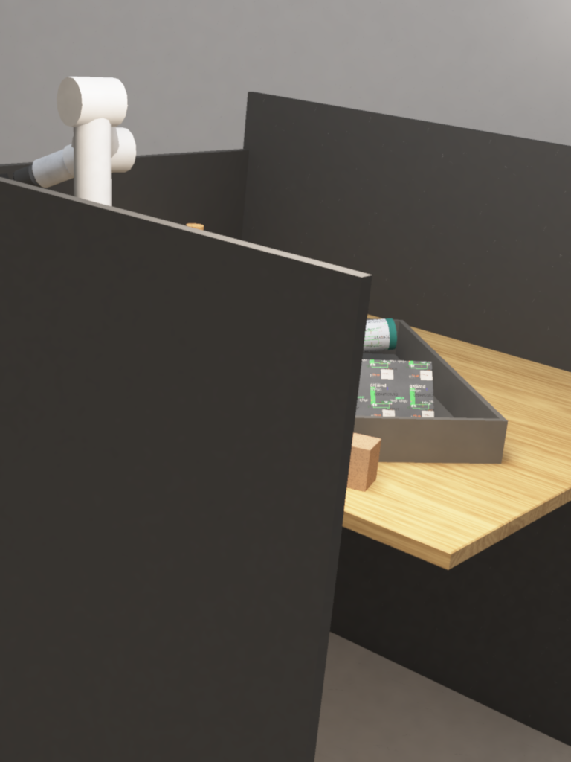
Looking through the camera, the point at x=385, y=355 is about 2.58 meters away.
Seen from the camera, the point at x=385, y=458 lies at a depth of 2.00 meters.
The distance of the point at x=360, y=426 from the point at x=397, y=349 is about 0.63 meters.
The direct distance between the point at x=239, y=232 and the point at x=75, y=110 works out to 1.05 meters.
